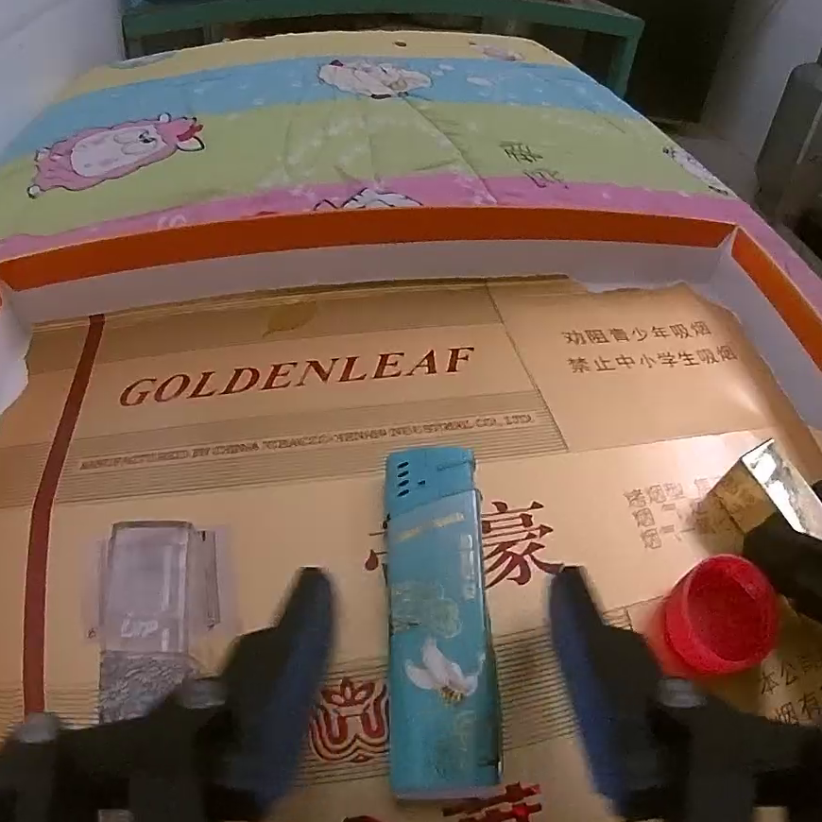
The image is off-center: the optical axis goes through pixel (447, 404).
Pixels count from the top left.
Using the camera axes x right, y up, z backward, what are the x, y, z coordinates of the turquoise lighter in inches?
(0.0, -1.7, -4.6)
